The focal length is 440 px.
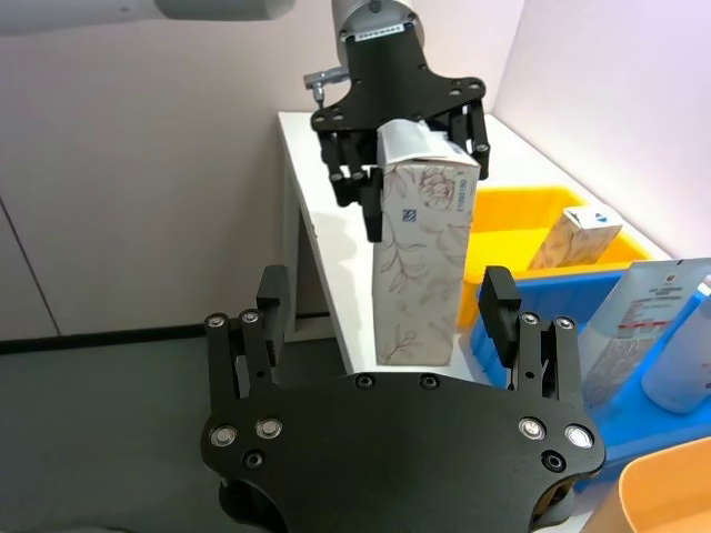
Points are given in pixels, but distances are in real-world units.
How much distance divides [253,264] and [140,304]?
1.110ft

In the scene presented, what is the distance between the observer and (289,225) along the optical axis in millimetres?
1110

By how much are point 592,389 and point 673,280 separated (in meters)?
0.12

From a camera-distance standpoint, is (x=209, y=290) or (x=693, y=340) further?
(x=209, y=290)

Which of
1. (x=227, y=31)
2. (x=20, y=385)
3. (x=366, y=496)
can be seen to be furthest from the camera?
(x=20, y=385)

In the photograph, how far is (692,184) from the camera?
1.913 feet

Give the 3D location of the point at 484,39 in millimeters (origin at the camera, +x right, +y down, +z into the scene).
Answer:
(271, -480, 923)

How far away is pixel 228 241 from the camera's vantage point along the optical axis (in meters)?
1.12

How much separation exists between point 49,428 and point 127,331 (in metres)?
0.30

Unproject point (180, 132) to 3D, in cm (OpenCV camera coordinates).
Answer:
(-38.0, -28.3, 93.2)

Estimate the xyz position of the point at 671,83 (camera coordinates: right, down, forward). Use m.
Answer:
(0.430, -0.247, 0.591)

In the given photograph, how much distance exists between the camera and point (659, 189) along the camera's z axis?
63.3 centimetres

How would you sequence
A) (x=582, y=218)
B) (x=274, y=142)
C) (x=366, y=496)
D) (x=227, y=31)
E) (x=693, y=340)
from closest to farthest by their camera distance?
(x=366, y=496)
(x=693, y=340)
(x=582, y=218)
(x=227, y=31)
(x=274, y=142)

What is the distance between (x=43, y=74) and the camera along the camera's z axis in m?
0.82

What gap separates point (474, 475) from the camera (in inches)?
4.35

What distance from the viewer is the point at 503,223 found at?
24.98 inches

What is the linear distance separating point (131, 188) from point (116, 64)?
0.27m

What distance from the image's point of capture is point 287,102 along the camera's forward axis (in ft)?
3.06

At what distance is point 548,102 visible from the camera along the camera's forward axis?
2.762 feet

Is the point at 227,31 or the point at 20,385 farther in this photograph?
the point at 20,385

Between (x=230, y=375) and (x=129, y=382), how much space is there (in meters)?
1.27

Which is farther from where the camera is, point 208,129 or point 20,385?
point 20,385

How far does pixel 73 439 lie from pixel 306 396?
1.24m
